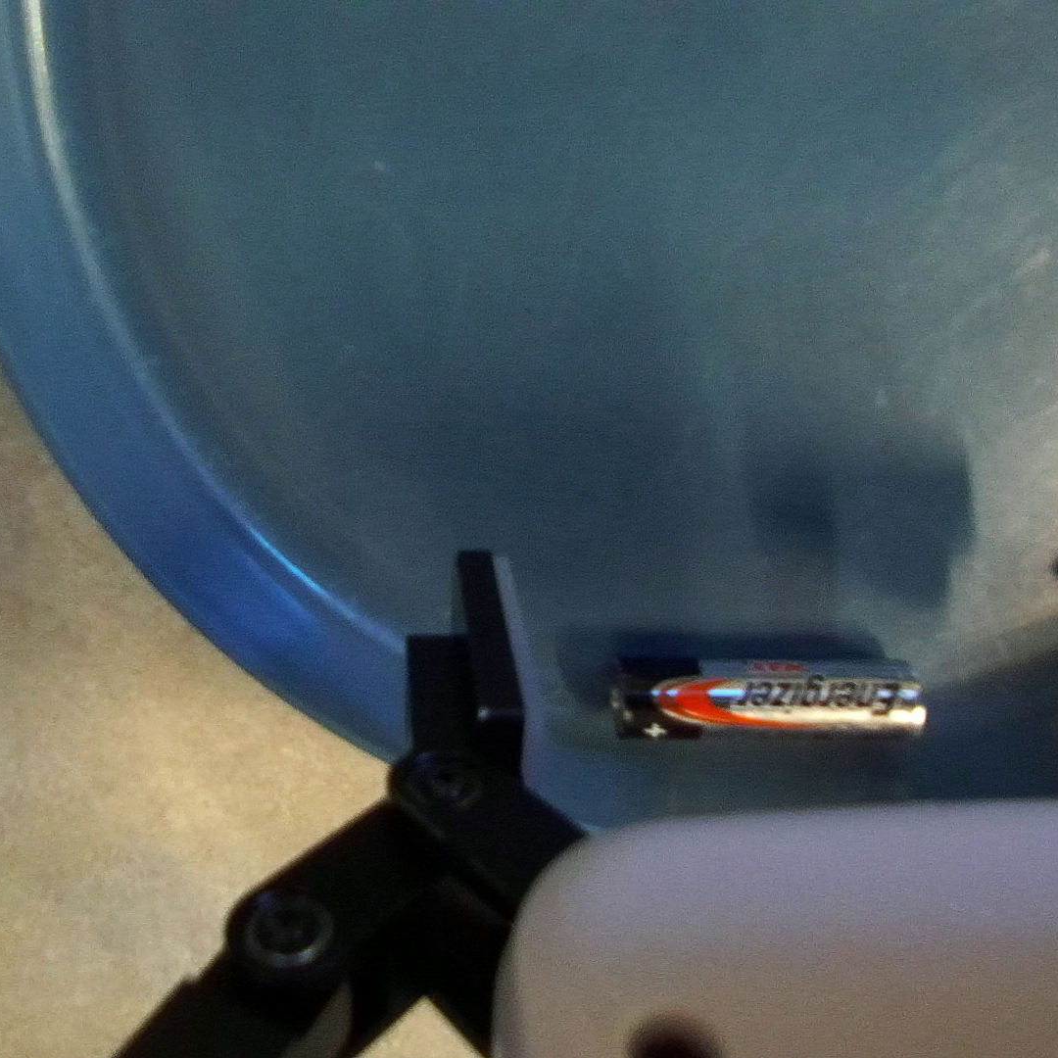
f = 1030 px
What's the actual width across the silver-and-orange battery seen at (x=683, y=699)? 13 millimetres.
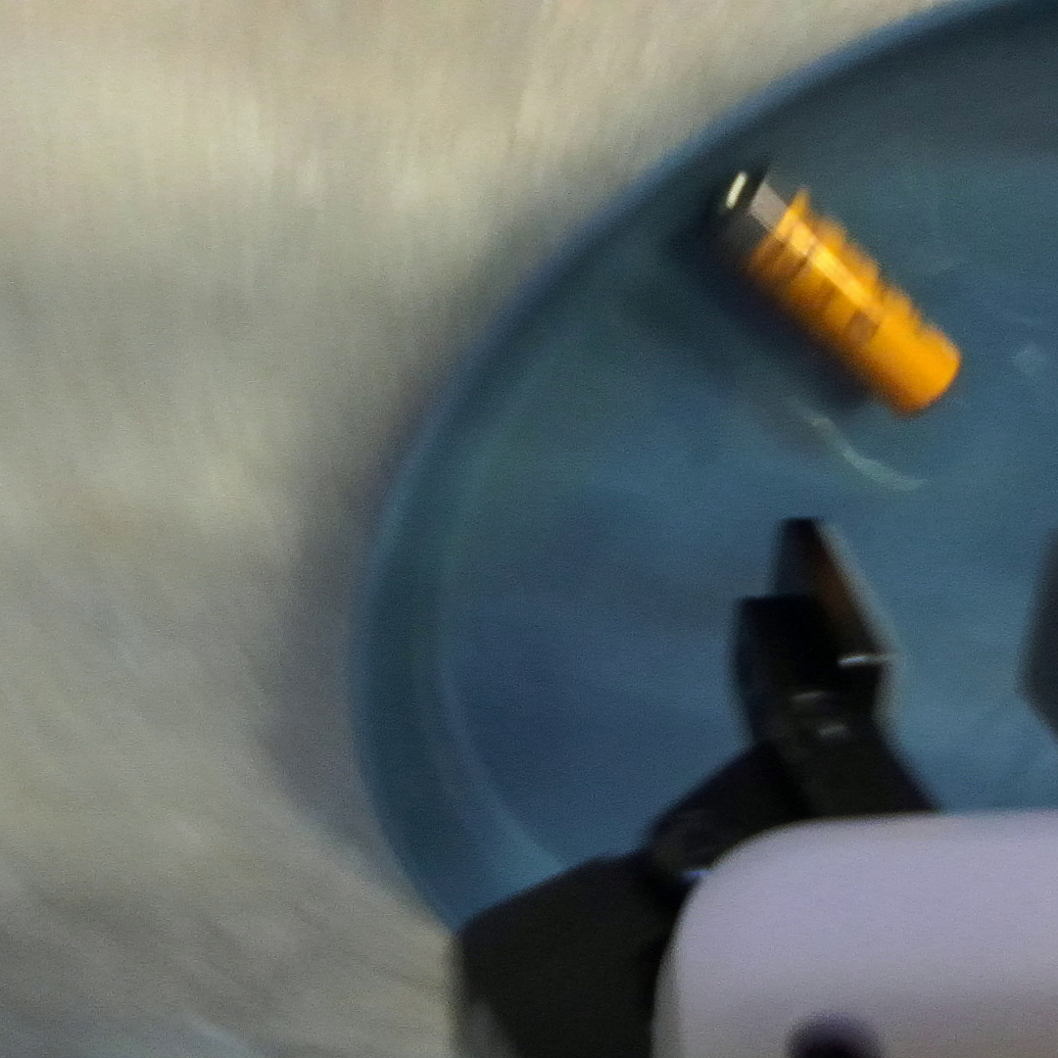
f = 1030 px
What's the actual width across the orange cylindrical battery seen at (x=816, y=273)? 14 millimetres.
